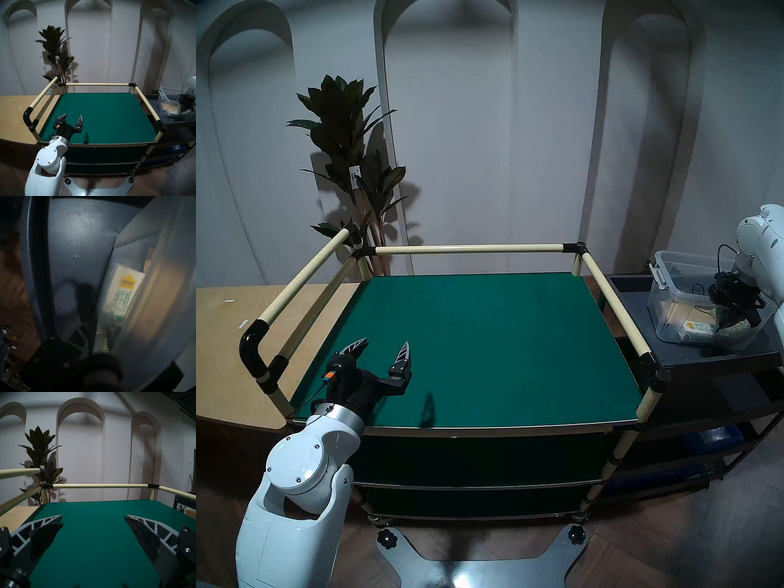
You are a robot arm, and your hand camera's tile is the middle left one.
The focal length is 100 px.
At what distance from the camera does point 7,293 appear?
86.0cm.
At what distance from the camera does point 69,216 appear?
13.4cm.
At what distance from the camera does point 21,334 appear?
105.8cm.
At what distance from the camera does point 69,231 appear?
14.3cm.
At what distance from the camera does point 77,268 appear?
16.7cm.
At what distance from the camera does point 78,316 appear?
20.3cm.
